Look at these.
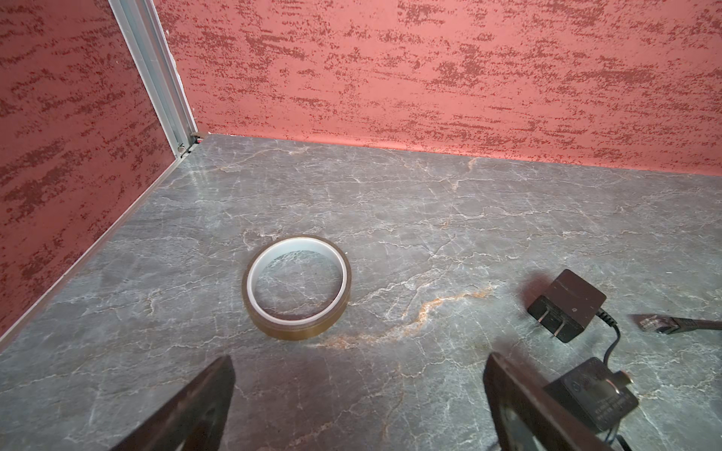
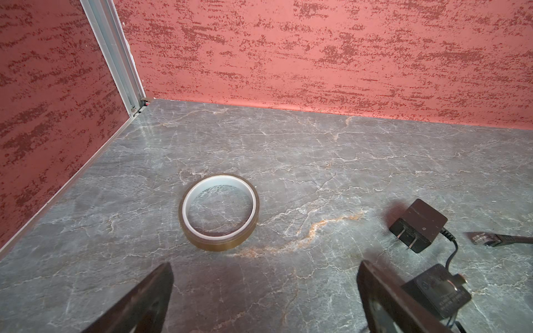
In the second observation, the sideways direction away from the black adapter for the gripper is left.
